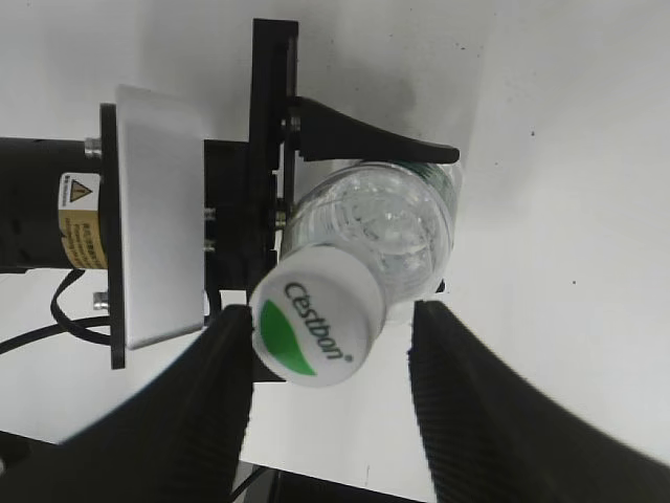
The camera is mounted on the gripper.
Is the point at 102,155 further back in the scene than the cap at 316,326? yes
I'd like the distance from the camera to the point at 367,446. 34.1 cm
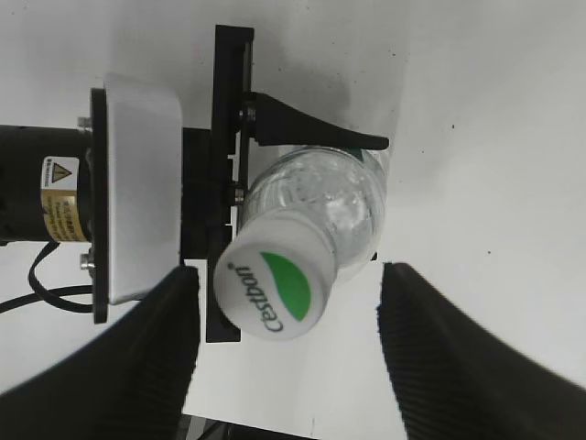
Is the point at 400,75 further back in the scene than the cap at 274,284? yes
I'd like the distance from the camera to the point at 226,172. 20.7 cm
